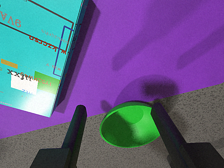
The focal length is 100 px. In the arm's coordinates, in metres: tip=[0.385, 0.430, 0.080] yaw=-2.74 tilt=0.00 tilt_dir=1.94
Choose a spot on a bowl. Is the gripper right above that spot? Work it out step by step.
Bowl: pixel (129, 125)
Going straight down, the gripper lands at: (116, 88)
Gap right in the image ≈ 0.029 m
Gap up in the image ≈ -0.091 m
Image right, in the arm's axes = (cos(yaw), sin(yaw)) = (cos(-2.74), sin(-2.74)) = (-0.920, -0.391)
Image up, in the arm's axes = (-sin(yaw), cos(yaw)) = (0.391, -0.920)
Move = gap right × image right + gap up × image up = 0.029 × (-0.920, -0.391) + (-0.091) × (0.391, -0.920) = (-0.062, 0.072) m
Target = tip + move = (0.385, 0.430) + (-0.062, 0.072) = (0.323, 0.502) m
Length of the move = √((-0.062)² + 0.072²) = 0.095 m
Lined up (within 0.02 m)? 0.095 ≥ 0.02, so no
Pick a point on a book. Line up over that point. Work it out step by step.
Book: pixel (36, 51)
Going straight down, the gripper lands at: (116, 88)
Gap right in the image ≈ -0.093 m
Gap up in the image ≈ 0.069 m
Image right, in the arm's axes = (cos(yaw), sin(yaw)) = (cos(-2.74), sin(-2.74)) = (-0.920, -0.391)
Image up, in the arm's axes = (-sin(yaw), cos(yaw)) = (0.391, -0.920)
Move = gap right × image right + gap up × image up = -0.093 × (-0.920, -0.391) + 0.069 × (0.391, -0.920) = (0.113, -0.027) m
Target = tip + move = (0.385, 0.430) + (0.113, -0.027) = (0.498, 0.403) m
Length of the move = √(0.113² + (-0.027)²) = 0.116 m
Lined up before the move (within 0.02 m)? 0.116 ≥ 0.02, so no
